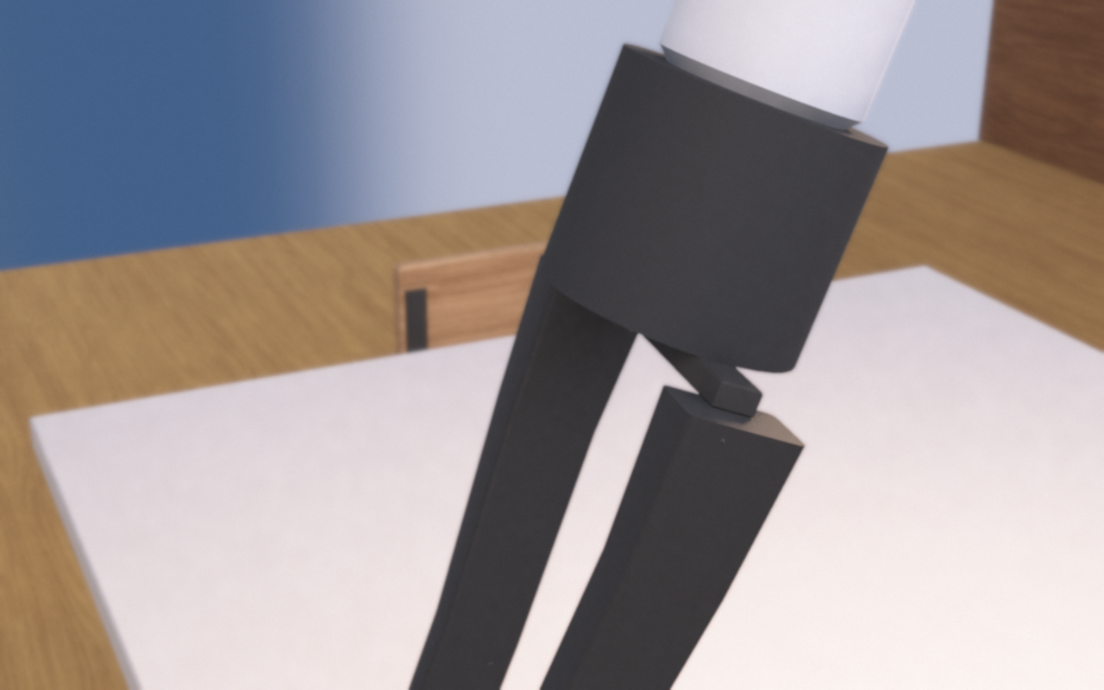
In this image, the depth of the spot at (1047,265) is roughly 4.49m.
Subtracting the depth of the spot at (1031,650) from that of the spot at (203,409) gives 0.35m.
Measured from the camera, the spot at (260,440) is 1.36m away.
The distance between the lens and the spot at (647,128) is 0.33m.
